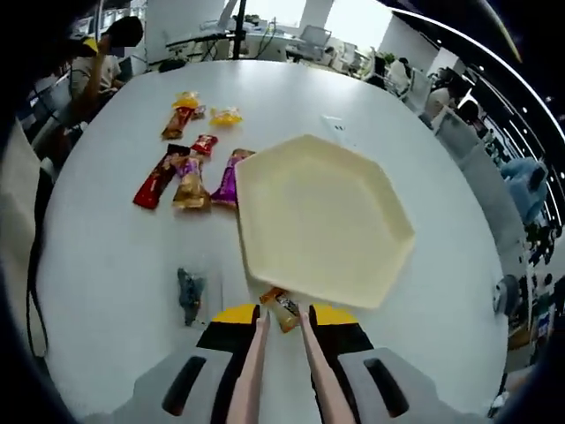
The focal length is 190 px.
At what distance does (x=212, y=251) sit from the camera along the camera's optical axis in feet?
0.544

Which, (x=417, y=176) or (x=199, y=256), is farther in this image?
(x=417, y=176)

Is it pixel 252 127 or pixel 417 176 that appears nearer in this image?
pixel 252 127

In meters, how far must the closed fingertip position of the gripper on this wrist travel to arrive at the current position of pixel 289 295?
0.035

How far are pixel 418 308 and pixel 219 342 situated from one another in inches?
9.45

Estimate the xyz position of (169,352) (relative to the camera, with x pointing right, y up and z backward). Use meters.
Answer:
(-0.103, -0.119, -0.109)

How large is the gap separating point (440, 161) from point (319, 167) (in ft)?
1.594

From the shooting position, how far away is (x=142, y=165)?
193 millimetres

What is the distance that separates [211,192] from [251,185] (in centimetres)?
4.6

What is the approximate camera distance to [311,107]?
345 millimetres

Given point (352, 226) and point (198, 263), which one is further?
point (352, 226)

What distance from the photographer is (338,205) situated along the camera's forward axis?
219 mm

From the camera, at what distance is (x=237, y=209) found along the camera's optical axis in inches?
7.46

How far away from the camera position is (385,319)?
0.165 meters

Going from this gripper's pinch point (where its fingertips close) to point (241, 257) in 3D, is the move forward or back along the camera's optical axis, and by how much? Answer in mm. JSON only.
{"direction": "forward", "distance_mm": 42}

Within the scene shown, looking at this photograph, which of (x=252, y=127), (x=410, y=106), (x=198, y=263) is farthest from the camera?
(x=410, y=106)

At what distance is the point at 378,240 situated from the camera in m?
0.203

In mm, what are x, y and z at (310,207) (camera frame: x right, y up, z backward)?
(27, 13, -209)

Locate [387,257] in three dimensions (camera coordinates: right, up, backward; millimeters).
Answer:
(117, -45, -189)

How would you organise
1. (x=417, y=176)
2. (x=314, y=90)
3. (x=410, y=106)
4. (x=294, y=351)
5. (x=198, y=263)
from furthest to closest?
(x=410, y=106) > (x=314, y=90) > (x=417, y=176) > (x=198, y=263) > (x=294, y=351)

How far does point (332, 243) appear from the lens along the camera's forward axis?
0.192 meters

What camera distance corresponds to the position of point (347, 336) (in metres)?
0.066

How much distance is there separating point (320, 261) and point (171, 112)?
1.162 ft

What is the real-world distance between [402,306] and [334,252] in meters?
0.116

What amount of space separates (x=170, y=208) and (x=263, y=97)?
29.8 cm

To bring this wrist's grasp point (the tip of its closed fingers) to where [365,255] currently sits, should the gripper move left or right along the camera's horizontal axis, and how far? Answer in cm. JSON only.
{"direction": "right", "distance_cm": 7.6}

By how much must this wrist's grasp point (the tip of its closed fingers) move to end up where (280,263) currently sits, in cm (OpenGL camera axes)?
(-1.7, 1.3, -4.2)
